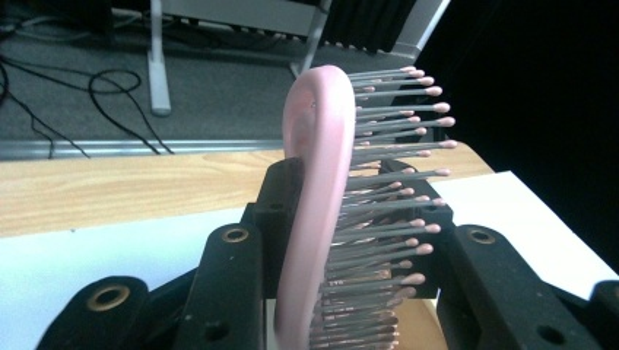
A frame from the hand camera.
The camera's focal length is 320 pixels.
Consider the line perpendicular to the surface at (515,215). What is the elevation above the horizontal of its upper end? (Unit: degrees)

89

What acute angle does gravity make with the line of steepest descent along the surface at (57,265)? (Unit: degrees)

89

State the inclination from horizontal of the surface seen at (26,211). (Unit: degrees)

0

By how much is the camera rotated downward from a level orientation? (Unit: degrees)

42

